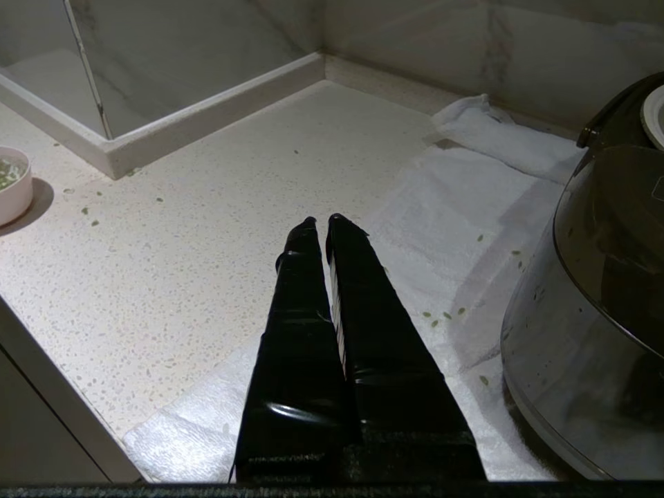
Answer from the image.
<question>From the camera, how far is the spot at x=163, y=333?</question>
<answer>Looks like 0.378 metres.</answer>
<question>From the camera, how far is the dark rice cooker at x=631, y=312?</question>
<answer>Looks like 0.198 metres.</answer>
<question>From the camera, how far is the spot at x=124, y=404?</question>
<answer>Looks like 0.330 metres.</answer>
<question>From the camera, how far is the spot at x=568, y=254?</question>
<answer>Looks like 0.230 metres.</answer>
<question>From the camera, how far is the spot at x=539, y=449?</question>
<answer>Looks like 0.313 metres.</answer>
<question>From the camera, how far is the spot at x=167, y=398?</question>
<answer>Looks like 0.335 metres.</answer>
